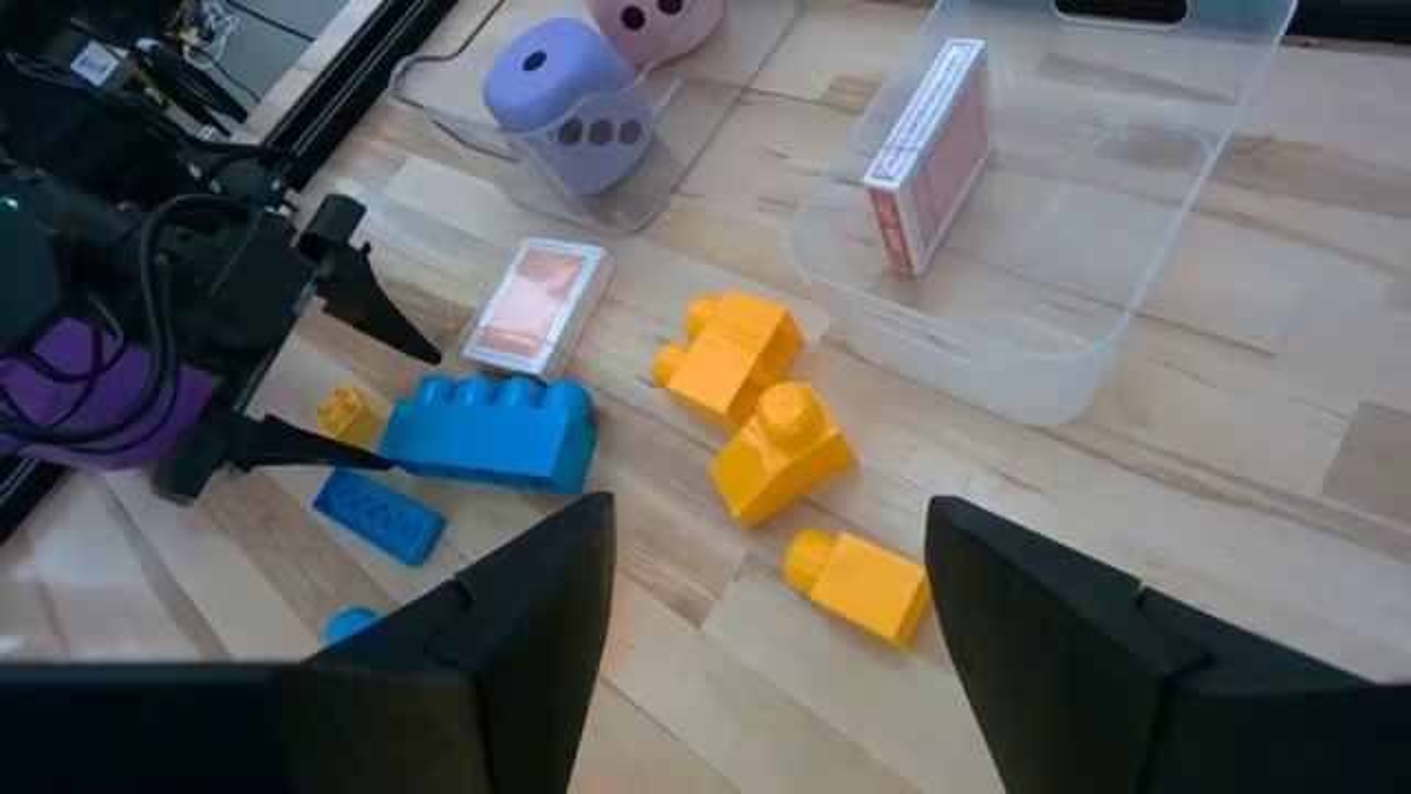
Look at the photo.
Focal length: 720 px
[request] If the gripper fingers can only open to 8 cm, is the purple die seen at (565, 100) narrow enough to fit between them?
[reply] Nope
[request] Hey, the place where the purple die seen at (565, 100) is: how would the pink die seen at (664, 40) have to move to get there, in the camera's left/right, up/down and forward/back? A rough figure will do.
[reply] Left 5 cm, then down 7 cm, then back 8 cm
